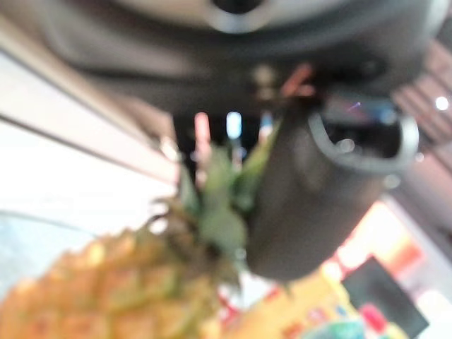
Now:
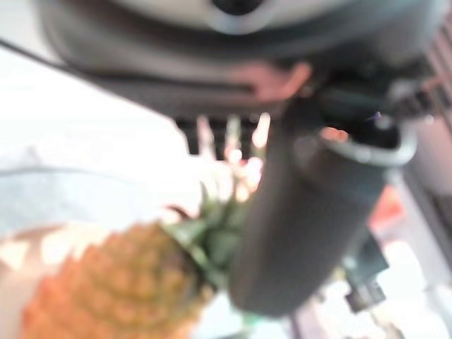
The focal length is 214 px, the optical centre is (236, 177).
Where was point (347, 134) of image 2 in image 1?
moved
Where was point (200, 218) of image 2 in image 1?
moved
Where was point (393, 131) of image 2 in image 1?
on the gripper
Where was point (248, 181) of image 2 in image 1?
hidden
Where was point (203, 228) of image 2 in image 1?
moved
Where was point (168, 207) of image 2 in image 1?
moved
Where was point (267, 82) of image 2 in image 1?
moved
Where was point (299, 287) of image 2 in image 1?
on the gripper
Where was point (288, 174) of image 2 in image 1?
on the gripper
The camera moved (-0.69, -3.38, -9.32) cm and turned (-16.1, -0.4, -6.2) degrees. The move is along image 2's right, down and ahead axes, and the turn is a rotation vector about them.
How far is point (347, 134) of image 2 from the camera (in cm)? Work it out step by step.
In image 1: it moved, so can't triangulate
Depth ~ 5.6 cm
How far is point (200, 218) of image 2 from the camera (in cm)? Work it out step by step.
In image 1: it moved, so can't triangulate
Depth ~ 12.2 cm
